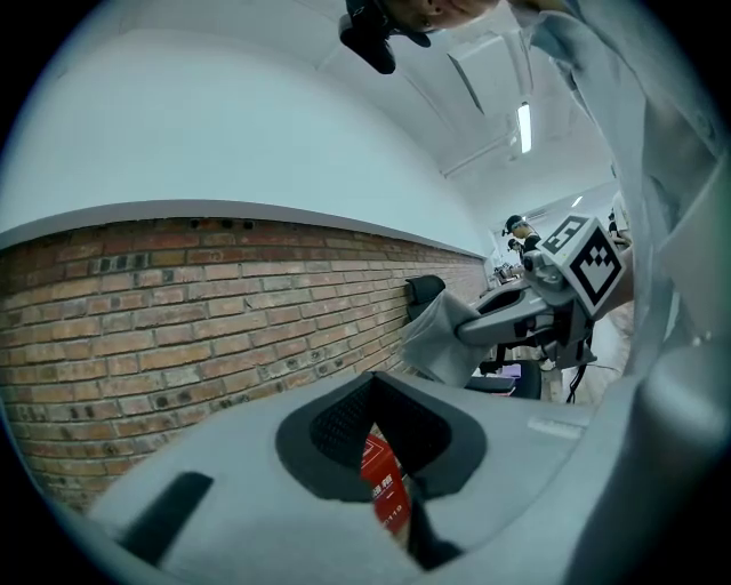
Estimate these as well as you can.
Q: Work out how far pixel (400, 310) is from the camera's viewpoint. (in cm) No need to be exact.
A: About 102 cm
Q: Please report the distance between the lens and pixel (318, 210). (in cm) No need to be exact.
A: About 59 cm
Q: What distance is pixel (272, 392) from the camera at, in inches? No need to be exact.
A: About 19 in
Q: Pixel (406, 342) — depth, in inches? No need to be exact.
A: About 8 in
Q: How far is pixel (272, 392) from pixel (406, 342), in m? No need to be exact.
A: About 0.54 m
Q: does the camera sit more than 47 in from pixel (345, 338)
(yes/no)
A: No
